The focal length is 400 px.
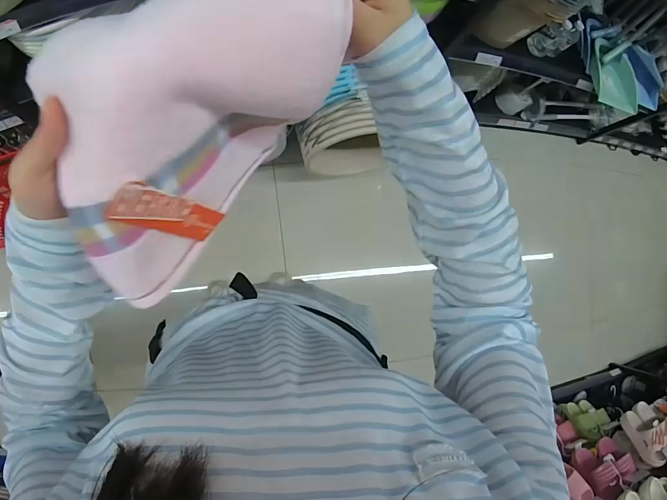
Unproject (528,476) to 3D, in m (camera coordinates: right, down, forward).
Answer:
(0.129, 0.128, 0.194)

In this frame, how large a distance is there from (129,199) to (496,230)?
25.9cm

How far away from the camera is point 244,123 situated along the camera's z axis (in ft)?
0.754

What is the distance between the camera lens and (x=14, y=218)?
0.185 m

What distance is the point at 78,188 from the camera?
17.3cm

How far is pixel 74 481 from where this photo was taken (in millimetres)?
192

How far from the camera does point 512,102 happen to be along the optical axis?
4.638ft

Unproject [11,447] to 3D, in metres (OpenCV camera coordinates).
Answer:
(-0.259, 0.161, 0.216)

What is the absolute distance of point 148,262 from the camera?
8.68 inches

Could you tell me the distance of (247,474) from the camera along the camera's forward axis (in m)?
0.185

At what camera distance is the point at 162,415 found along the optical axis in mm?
223

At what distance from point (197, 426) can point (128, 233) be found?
0.408ft

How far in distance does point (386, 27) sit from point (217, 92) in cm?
12.0

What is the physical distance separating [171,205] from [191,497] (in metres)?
0.161

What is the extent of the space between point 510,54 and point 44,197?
1.253 metres

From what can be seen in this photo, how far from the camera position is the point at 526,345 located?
290mm

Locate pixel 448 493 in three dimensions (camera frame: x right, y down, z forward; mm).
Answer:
(72, 130, 186)
